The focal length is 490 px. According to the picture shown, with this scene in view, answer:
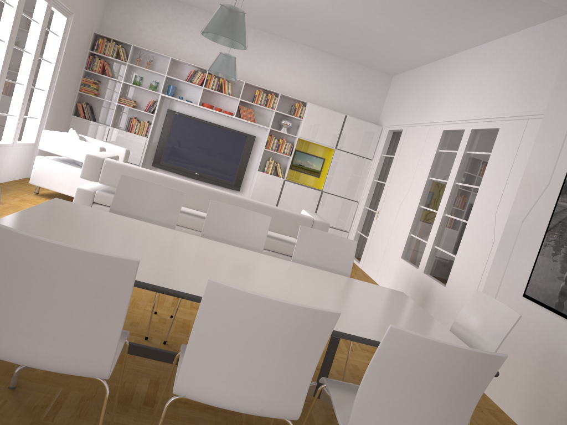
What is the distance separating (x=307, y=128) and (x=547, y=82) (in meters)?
4.75

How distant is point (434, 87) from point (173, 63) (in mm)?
4551

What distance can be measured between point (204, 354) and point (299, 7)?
627cm

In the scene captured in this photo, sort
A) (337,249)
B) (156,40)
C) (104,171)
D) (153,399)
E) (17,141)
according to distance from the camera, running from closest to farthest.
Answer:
1. (153,399)
2. (337,249)
3. (104,171)
4. (17,141)
5. (156,40)

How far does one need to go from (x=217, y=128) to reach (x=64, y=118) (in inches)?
101

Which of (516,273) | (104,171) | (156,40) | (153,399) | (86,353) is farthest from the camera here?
(156,40)

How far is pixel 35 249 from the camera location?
1.52 meters

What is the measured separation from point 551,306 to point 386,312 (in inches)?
65.3

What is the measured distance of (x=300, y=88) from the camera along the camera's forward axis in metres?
9.25

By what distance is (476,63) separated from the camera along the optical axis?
626cm

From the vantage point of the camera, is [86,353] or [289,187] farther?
[289,187]

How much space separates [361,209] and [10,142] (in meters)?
5.71

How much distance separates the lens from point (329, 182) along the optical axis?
30.0 ft

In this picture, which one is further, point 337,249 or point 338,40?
point 338,40

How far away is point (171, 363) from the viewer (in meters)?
2.68

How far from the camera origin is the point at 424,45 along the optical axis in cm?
702

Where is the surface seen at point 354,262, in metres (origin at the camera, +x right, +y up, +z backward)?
(1.23, -1.06, -8.58)

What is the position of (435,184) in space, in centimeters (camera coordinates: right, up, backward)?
(202, 23, -652)

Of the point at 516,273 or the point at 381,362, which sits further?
the point at 516,273

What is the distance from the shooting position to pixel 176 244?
282cm

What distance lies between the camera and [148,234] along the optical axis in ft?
9.40

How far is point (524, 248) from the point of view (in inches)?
162

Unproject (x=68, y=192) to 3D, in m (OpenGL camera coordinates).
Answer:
(-2.72, 0.12, -6.22)
